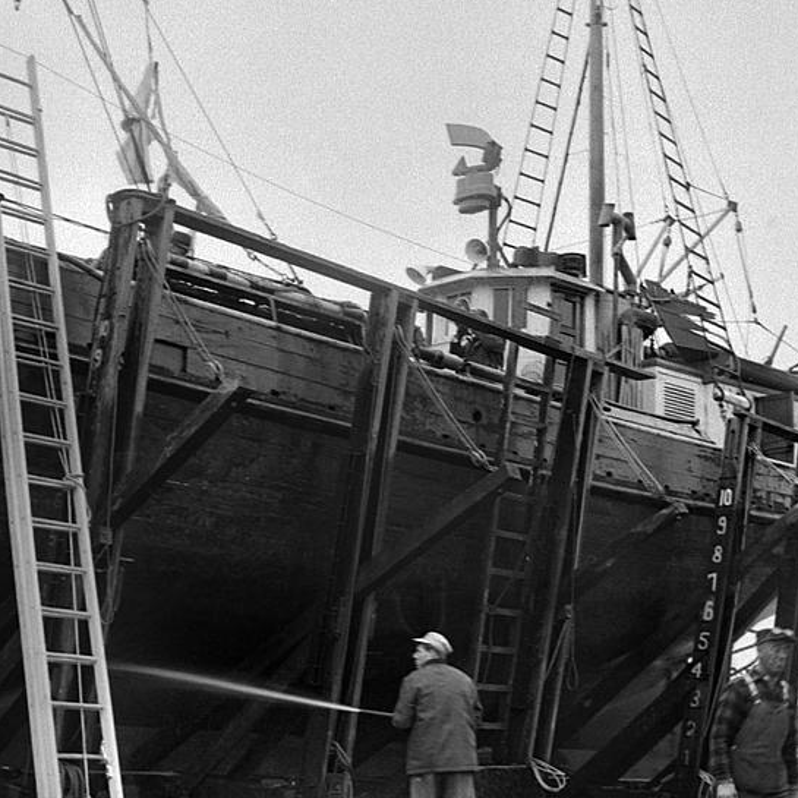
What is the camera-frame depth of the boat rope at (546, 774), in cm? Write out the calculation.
Opposite edges: (529, 765), (567, 785)
Actual span across the line of sight ≈ 32.0 cm
Apparent span = √((567 − 529)² + (785 − 765)²) = 43 px
Focal length ≈ 1280 px
Distance = focal length × actual span / apparent span = 1280 × 32.0 / 43 = 952.6 cm
